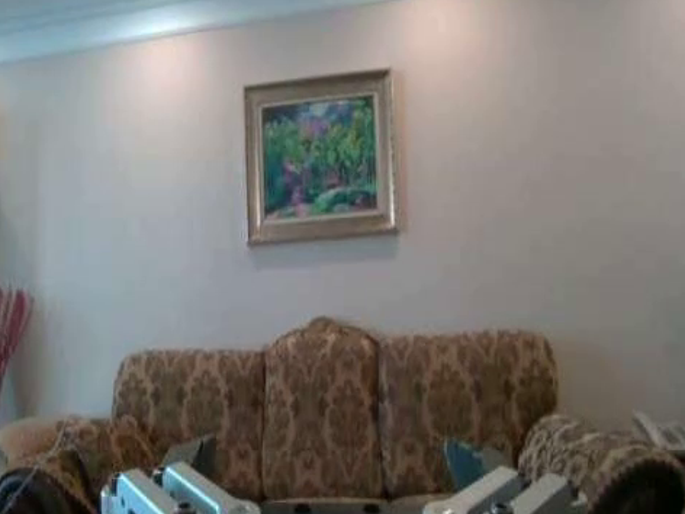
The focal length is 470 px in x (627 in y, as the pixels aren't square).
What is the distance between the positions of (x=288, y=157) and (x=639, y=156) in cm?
171.7

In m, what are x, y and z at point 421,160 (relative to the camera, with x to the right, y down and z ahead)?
(0.396, -0.367, 2.482)

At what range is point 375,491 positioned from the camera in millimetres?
1967

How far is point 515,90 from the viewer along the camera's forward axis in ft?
8.155

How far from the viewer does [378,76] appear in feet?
8.221

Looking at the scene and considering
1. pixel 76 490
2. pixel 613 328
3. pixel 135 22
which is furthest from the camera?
pixel 135 22

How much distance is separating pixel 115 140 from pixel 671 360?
2.962m

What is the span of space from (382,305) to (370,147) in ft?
2.015

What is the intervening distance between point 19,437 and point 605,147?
294.1 cm

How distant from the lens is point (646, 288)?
2.354 metres

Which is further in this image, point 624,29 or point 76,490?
point 624,29

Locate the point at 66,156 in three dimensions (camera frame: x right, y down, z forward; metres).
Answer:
(-1.592, -0.438, 2.606)

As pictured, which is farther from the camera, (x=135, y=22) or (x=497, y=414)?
(x=135, y=22)

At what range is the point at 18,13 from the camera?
2637mm

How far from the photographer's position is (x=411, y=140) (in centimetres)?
249.6

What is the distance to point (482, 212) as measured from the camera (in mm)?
2436

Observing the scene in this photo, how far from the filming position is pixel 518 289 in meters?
2.385

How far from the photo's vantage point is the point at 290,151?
2510mm

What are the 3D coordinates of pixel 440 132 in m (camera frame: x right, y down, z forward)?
(0.490, -0.471, 2.488)

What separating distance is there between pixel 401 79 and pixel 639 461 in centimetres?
169.2

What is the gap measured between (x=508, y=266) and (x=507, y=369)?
1.629 feet

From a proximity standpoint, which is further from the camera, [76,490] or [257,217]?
[257,217]

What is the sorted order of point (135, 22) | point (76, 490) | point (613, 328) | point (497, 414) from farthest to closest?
point (135, 22), point (613, 328), point (497, 414), point (76, 490)
